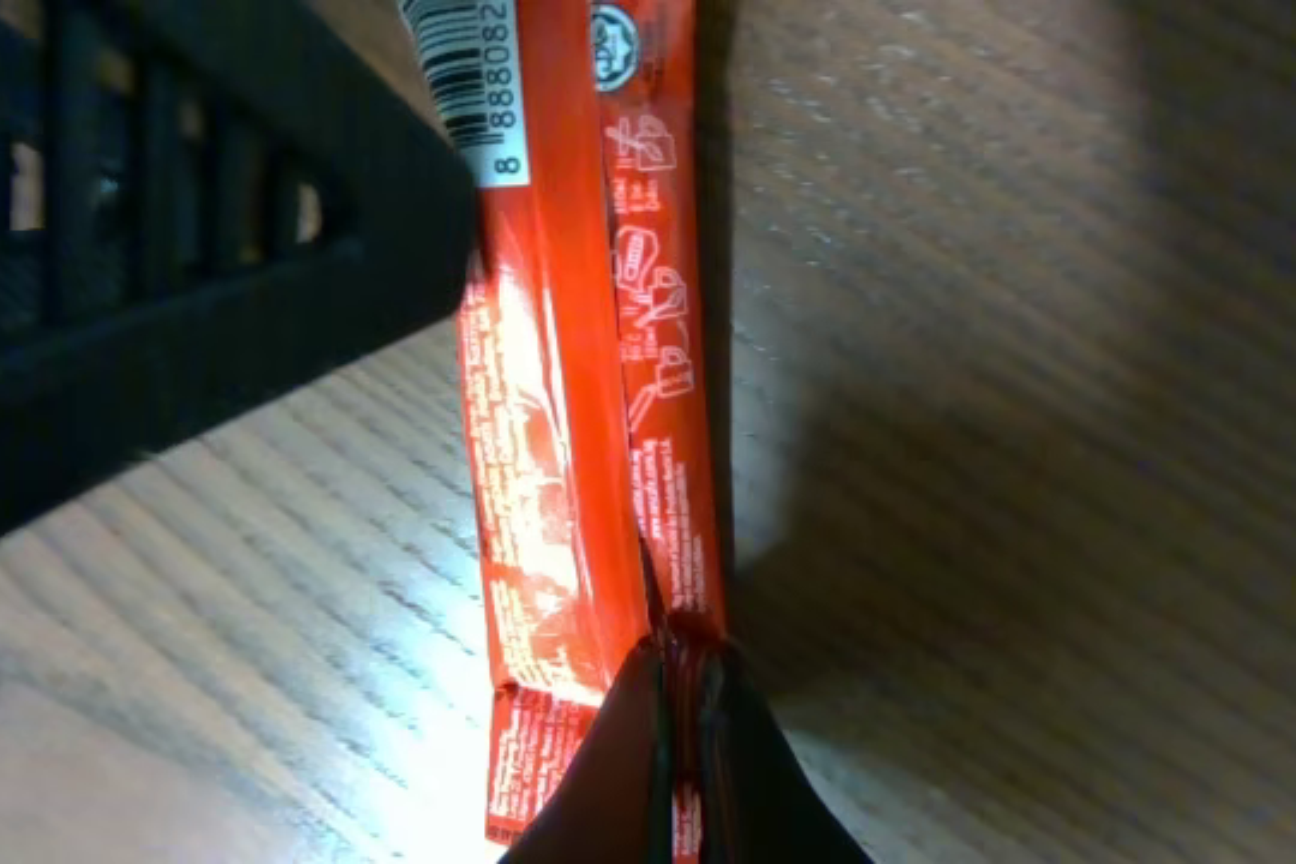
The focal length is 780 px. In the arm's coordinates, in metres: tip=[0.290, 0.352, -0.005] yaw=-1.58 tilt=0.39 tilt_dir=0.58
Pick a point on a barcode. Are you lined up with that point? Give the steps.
Barcode: pixel (488, 61)
Going straight down, the gripper lands at: (676, 697)
Gap right in the picture ~ -0.017 m
Gap up in the picture ~ 0.073 m
Picture right, in the arm's axes = (cos(yaw), sin(yaw)) = (cos(-1.58), sin(-1.58)) = (-0.009, -1.000)
Picture up, in the arm's axes = (-sin(yaw), cos(yaw)) = (1.000, -0.009)
Move = gap right * picture right + gap up * picture up = -0.017 * (-0.009, -1.000) + 0.073 * (1.000, -0.009) = (0.073, 0.016) m
Target = tip + move = (0.290, 0.352) + (0.073, 0.016) = (0.363, 0.368) m
Length of the move = sqrt(0.073**2 + 0.016**2) = 0.075 m
Lined up (within 0.02 m)? 0.075 >= 0.02, so no
